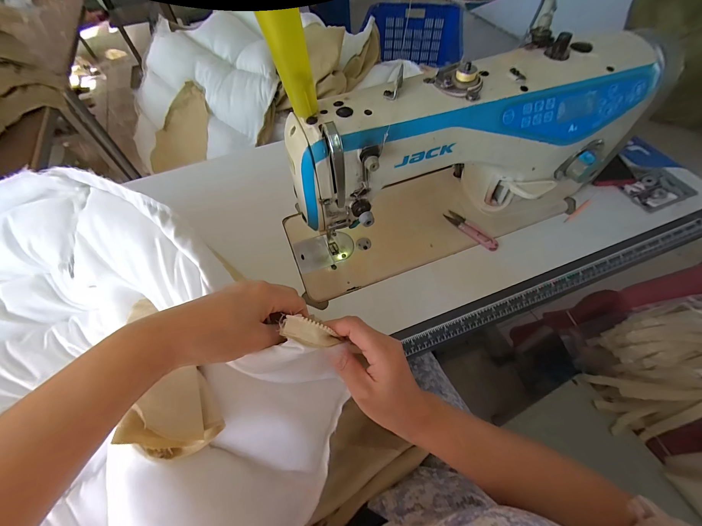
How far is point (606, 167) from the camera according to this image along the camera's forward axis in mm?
506

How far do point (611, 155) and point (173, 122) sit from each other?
0.901 meters

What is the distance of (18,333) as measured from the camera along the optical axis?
0.369m

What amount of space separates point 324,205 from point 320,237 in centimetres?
13.5

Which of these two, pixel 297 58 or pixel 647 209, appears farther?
pixel 647 209

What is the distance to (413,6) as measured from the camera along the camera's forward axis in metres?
1.809

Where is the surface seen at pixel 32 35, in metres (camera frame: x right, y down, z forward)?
(-1.243, -0.889, 1.155)

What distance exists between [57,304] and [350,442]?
43.6 centimetres

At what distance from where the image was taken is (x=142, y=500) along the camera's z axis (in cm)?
25.2

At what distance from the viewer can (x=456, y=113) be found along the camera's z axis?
1.016ft

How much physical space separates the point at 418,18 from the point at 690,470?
230.4cm

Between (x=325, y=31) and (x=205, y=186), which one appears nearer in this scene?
(x=325, y=31)

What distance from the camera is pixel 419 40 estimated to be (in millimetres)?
1934

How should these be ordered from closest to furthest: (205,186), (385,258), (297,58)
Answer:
(297,58) → (385,258) → (205,186)

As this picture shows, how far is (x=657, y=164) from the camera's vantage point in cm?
55.3

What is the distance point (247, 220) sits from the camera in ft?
2.655

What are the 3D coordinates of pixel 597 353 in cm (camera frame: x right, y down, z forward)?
(51.3, 18.8, 61.4)

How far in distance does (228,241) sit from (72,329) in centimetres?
48.3

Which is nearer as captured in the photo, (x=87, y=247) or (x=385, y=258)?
(x=87, y=247)

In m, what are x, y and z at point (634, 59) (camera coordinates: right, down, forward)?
(0.330, -0.236, 0.344)

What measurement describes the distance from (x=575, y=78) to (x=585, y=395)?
0.584 metres

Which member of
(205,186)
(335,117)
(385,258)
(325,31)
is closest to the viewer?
(335,117)

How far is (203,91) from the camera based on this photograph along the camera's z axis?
2.264ft
